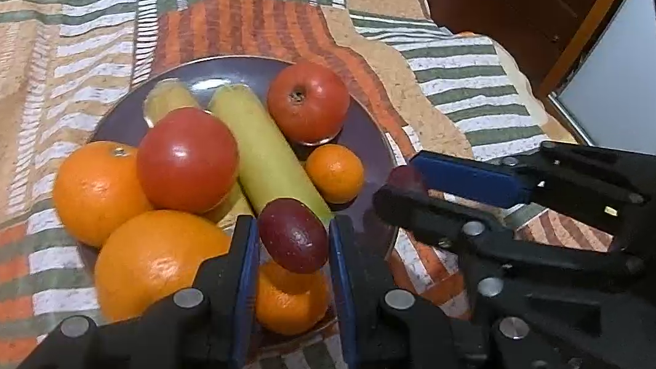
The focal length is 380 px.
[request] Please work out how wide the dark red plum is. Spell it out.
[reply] two centimetres
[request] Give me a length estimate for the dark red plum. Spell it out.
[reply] three centimetres
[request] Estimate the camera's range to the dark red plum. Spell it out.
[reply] eleven centimetres
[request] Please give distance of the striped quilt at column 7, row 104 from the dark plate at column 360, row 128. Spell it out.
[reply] twenty-six centimetres
